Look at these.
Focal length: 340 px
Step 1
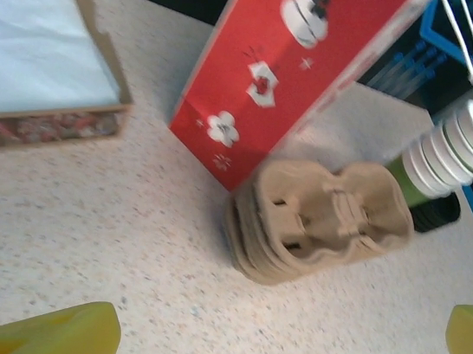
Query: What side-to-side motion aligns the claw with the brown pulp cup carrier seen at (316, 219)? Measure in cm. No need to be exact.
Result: 3 centimetres to the right, roughly.
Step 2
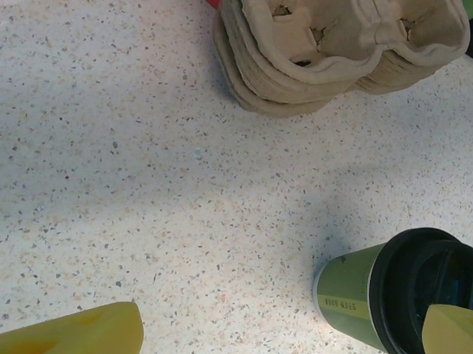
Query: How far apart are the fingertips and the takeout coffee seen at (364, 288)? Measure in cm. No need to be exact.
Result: Roughly 13 centimetres.
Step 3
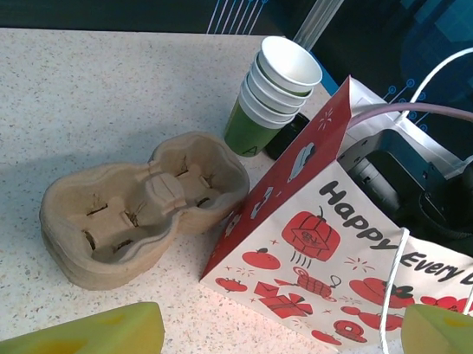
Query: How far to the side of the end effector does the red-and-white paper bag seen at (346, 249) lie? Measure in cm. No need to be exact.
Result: Roughly 5 centimetres to the right.
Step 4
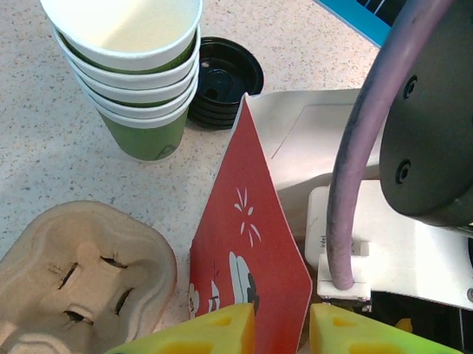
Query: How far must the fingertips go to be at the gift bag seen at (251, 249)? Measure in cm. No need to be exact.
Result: 3 centimetres, roughly.
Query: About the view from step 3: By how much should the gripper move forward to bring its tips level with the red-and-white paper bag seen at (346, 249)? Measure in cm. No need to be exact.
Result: I'd say 16 centimetres.
